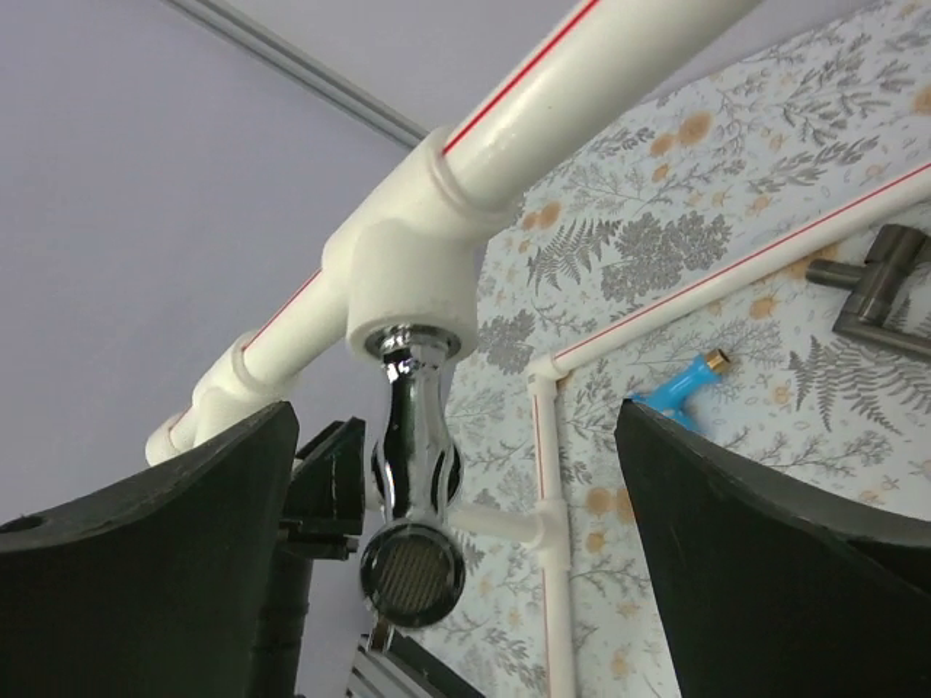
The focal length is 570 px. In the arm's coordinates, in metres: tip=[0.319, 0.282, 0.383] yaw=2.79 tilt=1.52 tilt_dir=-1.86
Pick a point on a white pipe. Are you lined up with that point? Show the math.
White pipe: at (613, 50)
Spot straight below the gripper: (454, 418)
Gap right in the picture ~ 0.077 m
Gap up in the picture ~ 0.048 m
Picture right, in the arm's axes = (cos(yaw), sin(yaw)) = (cos(2.79), sin(2.79)) = (-0.939, 0.344)
Picture up, in the arm's axes = (-sin(yaw), cos(yaw)) = (-0.344, -0.939)
Move = gap right * picture right + gap up * picture up = 0.077 * (-0.939, 0.344) + 0.048 * (-0.344, -0.939) = (-0.089, -0.019) m
Goal = tip + move = (0.319, 0.282) + (-0.089, -0.019) = (0.230, 0.263) m
Distance to move = sqrt((-0.089)**2 + (-0.019)**2) = 0.091 m
Lined up (within 0.02 m)? 0.091 >= 0.02, so no
